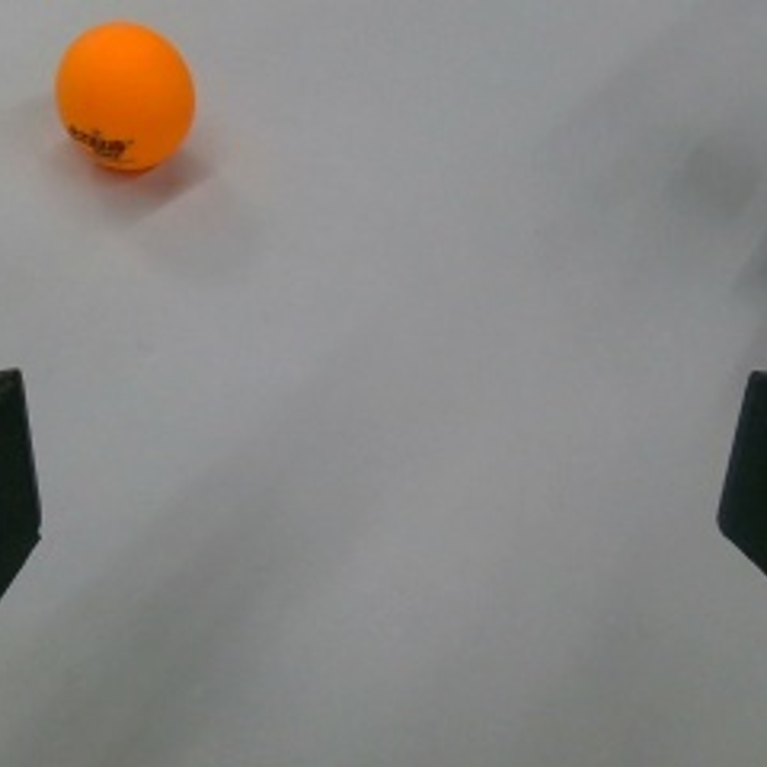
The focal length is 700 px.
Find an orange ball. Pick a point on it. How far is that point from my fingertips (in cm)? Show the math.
Where the fingertips would meet: pixel (365, 396), depth ≈ 11.2 cm
Orange ball: pixel (123, 78), depth ≈ 18.8 cm
Forward = object depth − fingertip depth = 18.8 − 11.2 = 7.6 cm
Right of the fingertips ≈ -5.9 cm
Down from the fingertips ≈ -8.5 cm
Distance = √(forward² + right² + down²) = √(7.6² + (-5.9)² + (-8.5)²) = 12.8 cm
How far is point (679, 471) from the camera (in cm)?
19.8
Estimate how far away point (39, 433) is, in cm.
16.9
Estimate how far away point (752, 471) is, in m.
0.088
